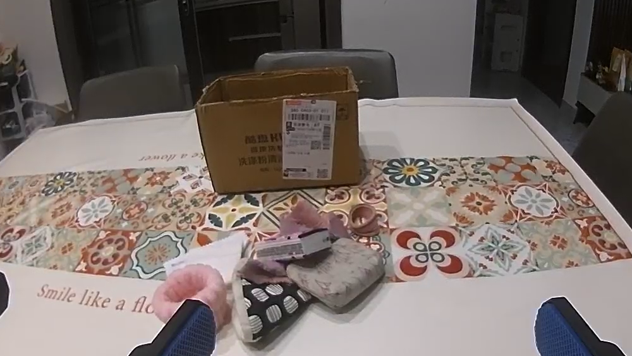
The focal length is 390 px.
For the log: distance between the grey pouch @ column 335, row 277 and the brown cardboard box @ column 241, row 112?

26.9 cm

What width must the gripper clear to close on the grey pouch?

9.2 cm

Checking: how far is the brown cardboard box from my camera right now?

50.9 cm

